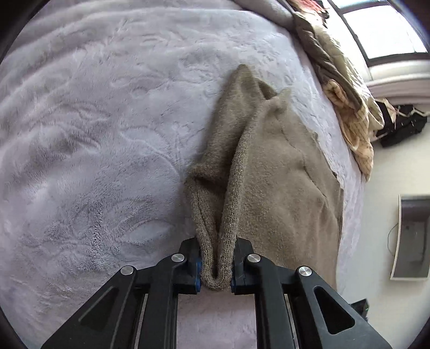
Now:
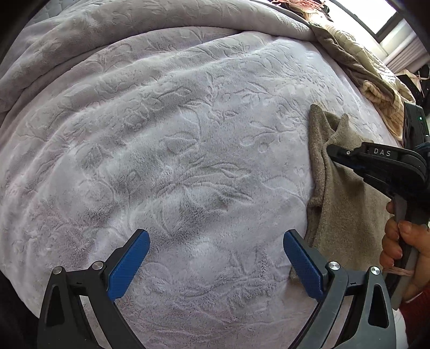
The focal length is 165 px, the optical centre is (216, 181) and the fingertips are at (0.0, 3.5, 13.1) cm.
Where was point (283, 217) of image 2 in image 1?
[132, 179]
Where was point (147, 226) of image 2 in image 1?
[7, 162]
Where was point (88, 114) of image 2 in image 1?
out of view
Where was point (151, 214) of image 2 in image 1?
[12, 150]
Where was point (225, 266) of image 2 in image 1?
[52, 220]
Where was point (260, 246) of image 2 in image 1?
[92, 207]
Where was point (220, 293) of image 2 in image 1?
[50, 251]
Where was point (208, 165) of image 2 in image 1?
[67, 104]
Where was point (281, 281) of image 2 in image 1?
[127, 262]
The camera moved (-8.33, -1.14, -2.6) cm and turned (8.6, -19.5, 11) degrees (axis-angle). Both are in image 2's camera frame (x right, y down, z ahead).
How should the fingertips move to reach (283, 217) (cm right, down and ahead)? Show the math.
Match in image 1: (132, 179)
Lens distortion: too large to triangulate
Estimated depth ≈ 14.8 cm
Right of the camera ≈ 6.6 cm
Down from the camera ≈ 3.5 cm
From the fingertips = (right, down, depth) − fingertips = (6.6, 3.5, 14.8) − (0.0, 3.5, 13.1) = (6.6, 0.0, 1.7) cm
Between the fingers? no
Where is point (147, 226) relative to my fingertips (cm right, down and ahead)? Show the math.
Match in image 1: (7, 162)
Lens distortion: too large to triangulate
Estimated depth ≈ 12.1 cm
Right of the camera ≈ -5.5 cm
Down from the camera ≈ 3.6 cm
From the fingertips = (right, down, depth) − fingertips = (-5.5, 3.6, 12.1) − (0.0, 3.5, 13.1) = (-5.5, 0.1, -1.0) cm
Between the fingers? no
